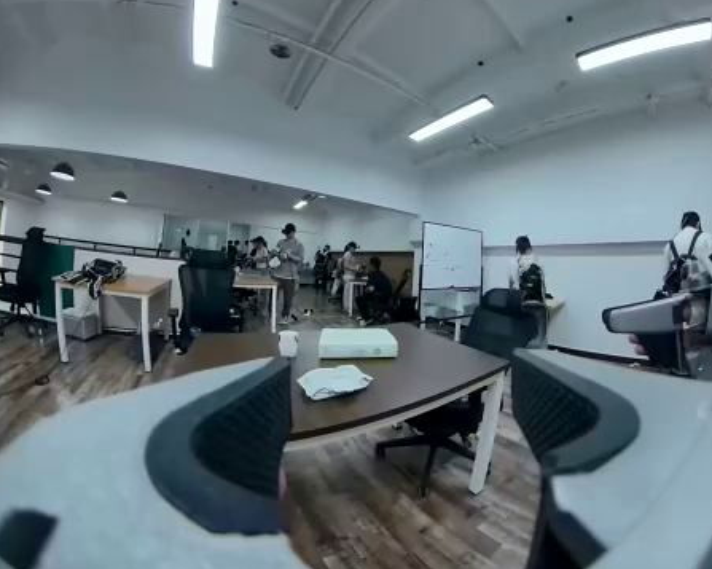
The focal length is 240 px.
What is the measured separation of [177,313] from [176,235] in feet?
12.219

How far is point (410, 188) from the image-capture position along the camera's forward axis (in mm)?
4260

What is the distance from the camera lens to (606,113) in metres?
1.470

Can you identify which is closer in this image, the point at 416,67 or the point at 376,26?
the point at 376,26

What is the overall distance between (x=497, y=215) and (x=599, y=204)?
150.5cm

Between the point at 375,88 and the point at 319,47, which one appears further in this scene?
the point at 375,88

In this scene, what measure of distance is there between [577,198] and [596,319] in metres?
1.589

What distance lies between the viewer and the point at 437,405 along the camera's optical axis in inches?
29.14

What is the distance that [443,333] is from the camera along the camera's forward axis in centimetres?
386.1

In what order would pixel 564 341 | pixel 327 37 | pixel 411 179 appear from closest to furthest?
pixel 327 37 < pixel 564 341 < pixel 411 179

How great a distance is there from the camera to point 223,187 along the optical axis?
4.518 m

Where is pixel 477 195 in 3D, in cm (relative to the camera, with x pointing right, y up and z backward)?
(201.3, 146.9, -348.7)

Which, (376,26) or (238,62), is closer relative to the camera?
(376,26)

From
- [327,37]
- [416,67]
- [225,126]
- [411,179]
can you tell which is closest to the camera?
[327,37]

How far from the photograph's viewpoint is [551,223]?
248.8cm

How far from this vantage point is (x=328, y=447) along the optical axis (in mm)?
1420

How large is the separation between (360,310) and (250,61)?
162.99 inches

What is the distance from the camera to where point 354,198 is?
3764mm

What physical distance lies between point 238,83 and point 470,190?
4.107 meters

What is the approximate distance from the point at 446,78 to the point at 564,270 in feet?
9.707

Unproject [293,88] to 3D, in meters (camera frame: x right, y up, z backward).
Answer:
(-1.000, 2.716, -2.735)

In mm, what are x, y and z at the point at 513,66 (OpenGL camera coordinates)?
(1639, 2333, -1568)

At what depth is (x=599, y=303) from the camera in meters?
2.067
